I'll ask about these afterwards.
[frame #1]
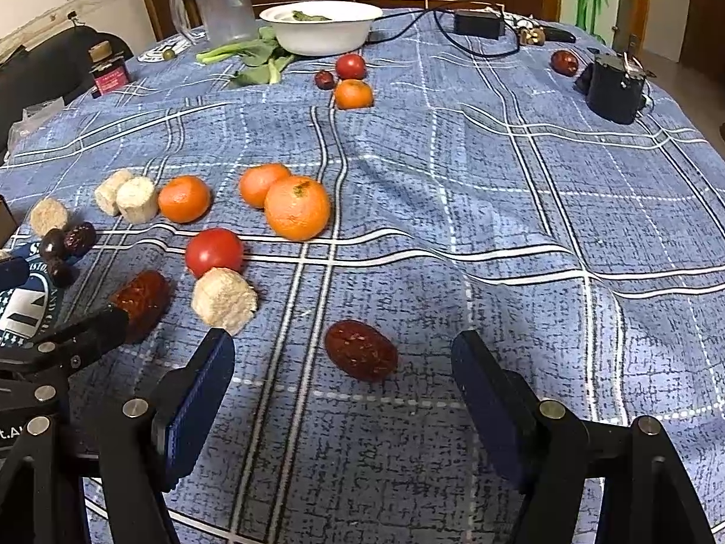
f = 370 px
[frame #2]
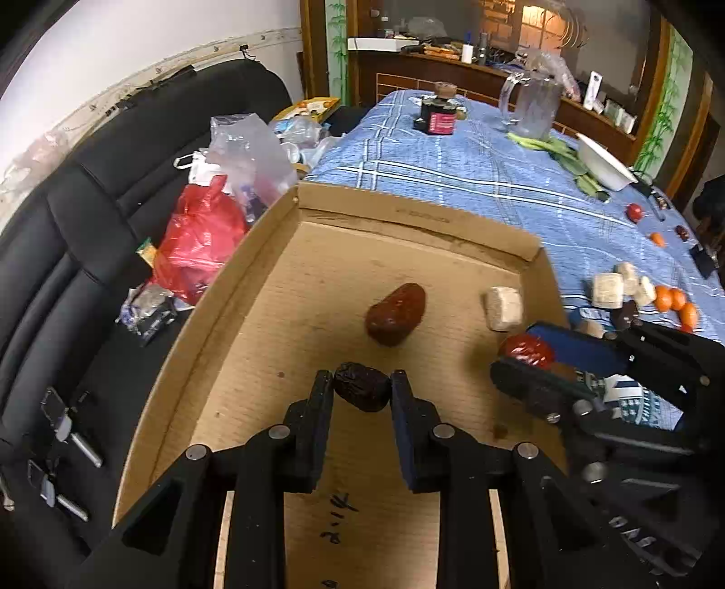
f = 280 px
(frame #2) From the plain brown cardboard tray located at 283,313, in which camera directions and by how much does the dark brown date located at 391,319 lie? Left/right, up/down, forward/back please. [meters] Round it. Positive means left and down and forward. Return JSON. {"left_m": -0.07, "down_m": 0.00, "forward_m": -0.02}
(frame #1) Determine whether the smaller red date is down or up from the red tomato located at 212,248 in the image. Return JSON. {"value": "down"}
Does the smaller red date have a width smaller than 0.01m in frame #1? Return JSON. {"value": false}
